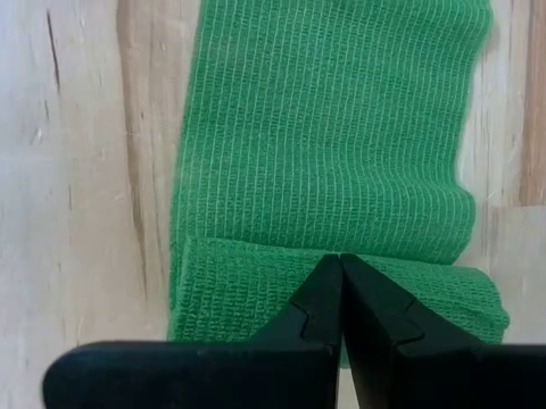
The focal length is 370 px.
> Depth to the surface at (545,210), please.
approximately 15 cm
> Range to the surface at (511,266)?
approximately 14 cm
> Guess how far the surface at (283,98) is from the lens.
approximately 12 cm
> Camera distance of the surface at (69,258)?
approximately 12 cm
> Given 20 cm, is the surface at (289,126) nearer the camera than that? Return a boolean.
true
